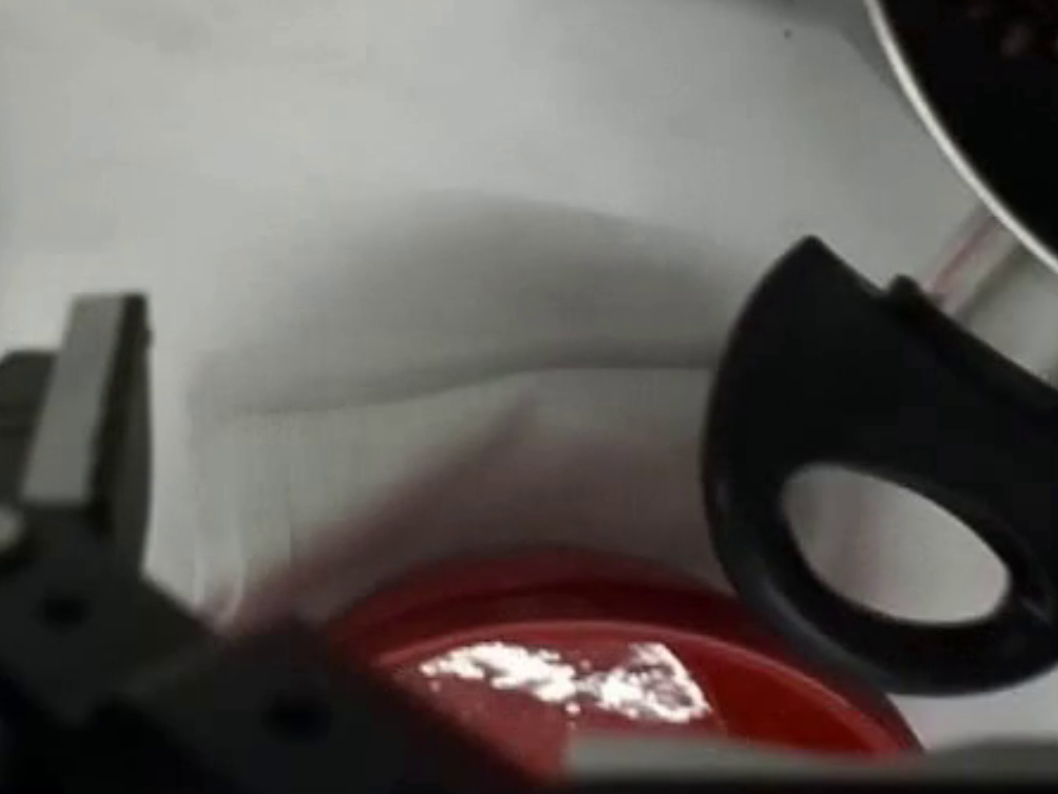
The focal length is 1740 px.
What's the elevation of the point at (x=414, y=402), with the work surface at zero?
0.0 inches
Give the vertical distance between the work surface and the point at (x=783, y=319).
3.9 inches
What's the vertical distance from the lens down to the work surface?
13.1 inches
